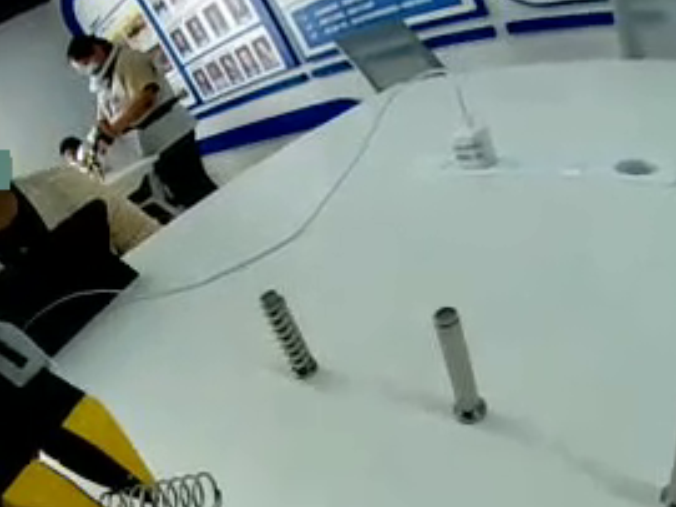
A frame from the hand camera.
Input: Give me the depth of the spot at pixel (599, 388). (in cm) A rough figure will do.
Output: ~23 centimeters.
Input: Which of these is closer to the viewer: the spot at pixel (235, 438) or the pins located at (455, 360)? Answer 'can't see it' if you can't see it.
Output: The pins located at (455, 360).
